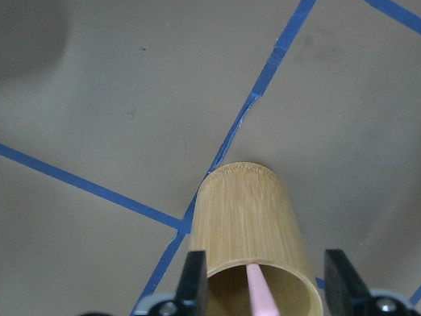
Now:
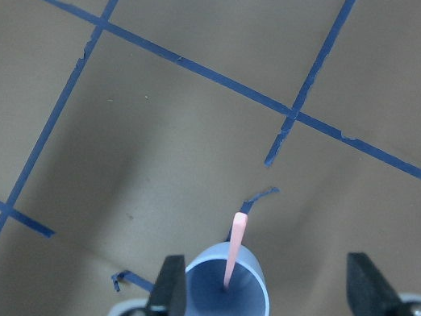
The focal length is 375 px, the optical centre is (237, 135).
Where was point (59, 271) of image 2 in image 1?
out of view
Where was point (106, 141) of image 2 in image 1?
out of view
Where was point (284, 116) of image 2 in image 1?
out of view
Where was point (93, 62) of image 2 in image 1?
out of view
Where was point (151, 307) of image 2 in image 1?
on the gripper
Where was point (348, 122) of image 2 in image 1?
out of view
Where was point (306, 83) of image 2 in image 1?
out of view
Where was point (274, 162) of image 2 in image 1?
out of view
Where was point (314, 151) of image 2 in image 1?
out of view
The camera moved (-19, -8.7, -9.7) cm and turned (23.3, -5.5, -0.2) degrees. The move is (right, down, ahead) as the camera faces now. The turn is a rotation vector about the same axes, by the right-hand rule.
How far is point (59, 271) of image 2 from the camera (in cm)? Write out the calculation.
Match in image 1: out of view, so can't triangulate
Estimated depth ≈ 41.7 cm
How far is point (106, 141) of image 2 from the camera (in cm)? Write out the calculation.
Match in image 1: out of view, so can't triangulate
Estimated depth ≈ 42.2 cm
